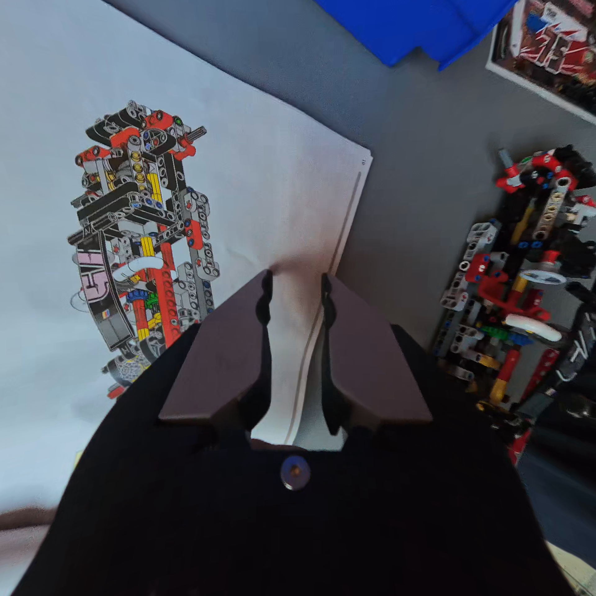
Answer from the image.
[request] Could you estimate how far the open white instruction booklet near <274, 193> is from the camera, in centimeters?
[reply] Approx. 14.6 cm.
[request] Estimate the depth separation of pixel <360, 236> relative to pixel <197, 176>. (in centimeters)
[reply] Approx. 4.0 cm.
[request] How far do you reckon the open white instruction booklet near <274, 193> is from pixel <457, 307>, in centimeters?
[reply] Approx. 15.9 cm.
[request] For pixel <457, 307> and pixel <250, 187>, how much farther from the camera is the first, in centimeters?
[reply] Approx. 5.0 cm.
